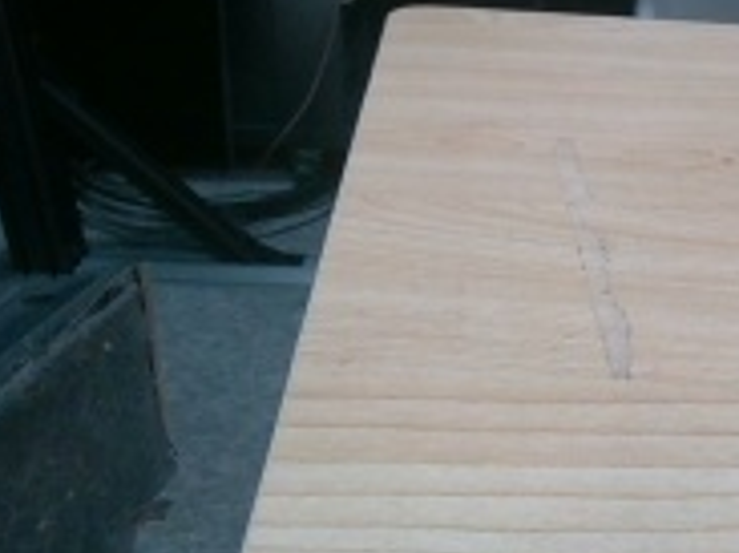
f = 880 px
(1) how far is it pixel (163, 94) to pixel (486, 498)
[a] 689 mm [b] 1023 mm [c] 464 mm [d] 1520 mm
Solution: [d] 1520 mm
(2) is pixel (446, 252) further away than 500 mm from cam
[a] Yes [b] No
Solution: [b] No
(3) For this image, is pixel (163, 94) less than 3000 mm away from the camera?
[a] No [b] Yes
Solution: [b] Yes
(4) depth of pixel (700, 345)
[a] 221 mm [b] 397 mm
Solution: [a] 221 mm
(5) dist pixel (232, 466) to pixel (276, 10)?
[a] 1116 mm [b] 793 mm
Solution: [b] 793 mm
